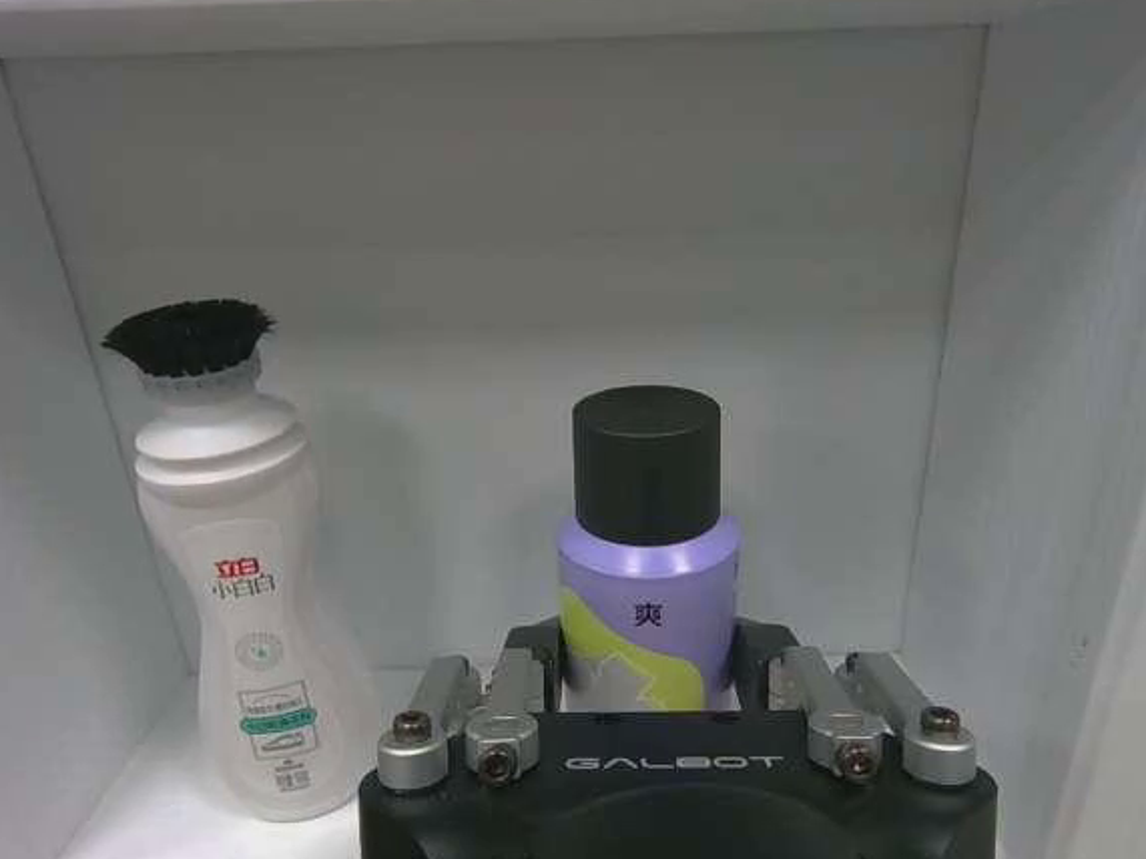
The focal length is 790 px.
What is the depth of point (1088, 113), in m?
0.17
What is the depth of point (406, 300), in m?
0.24
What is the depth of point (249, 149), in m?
0.22
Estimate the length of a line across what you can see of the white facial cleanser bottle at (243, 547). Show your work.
Actual span ≈ 14.5 cm
Opposite edges: (179, 305), (315, 813)
Apparent span = √((315 − 179)² + (813 − 305)²) = 526 px
